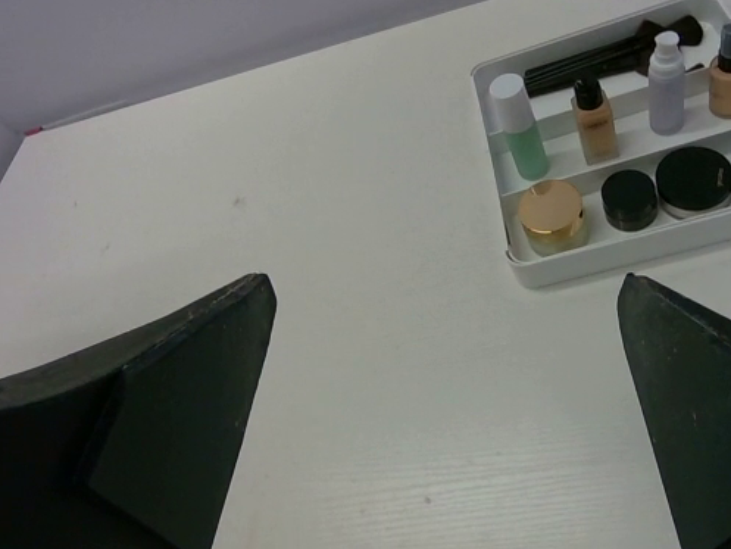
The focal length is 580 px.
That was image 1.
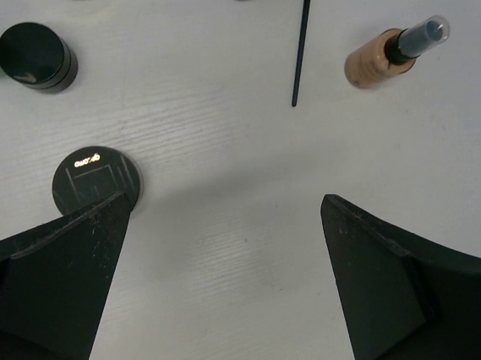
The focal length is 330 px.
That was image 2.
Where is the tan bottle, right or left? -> right
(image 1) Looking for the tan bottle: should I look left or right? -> right
